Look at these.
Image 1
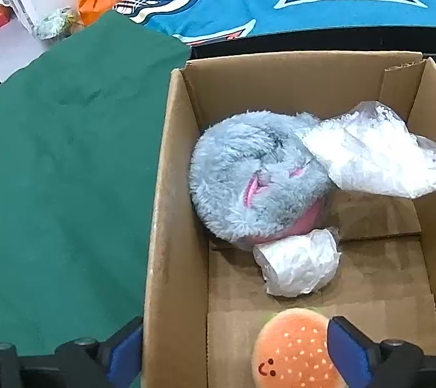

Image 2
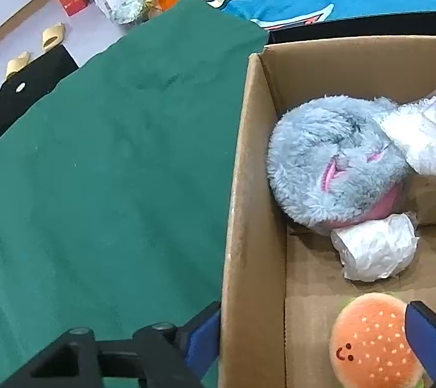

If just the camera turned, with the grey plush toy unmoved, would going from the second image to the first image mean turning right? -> yes
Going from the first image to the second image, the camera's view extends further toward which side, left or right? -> left
